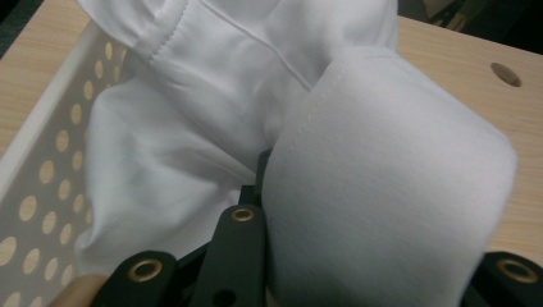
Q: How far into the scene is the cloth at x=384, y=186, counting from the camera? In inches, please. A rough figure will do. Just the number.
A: 2
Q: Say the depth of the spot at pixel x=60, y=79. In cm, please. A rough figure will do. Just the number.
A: 11
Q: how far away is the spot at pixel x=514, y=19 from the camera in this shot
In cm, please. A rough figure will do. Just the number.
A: 116
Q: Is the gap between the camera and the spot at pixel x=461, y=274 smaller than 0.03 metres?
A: Nope.
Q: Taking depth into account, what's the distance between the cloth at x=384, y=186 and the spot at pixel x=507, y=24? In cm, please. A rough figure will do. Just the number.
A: 159
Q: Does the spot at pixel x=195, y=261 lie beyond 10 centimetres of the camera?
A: Nope.
